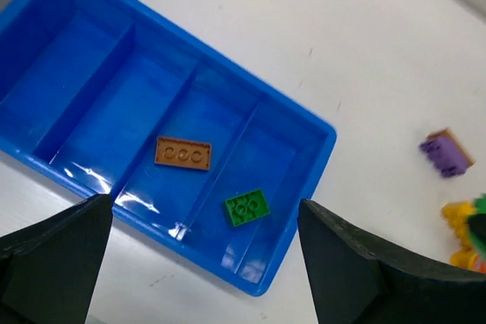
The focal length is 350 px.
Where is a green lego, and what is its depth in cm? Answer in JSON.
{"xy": [248, 207], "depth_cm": 39.4}
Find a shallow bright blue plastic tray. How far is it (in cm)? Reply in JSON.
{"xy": [73, 81], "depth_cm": 39.6}
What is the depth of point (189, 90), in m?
0.43
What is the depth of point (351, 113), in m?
0.49
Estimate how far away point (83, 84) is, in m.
0.34
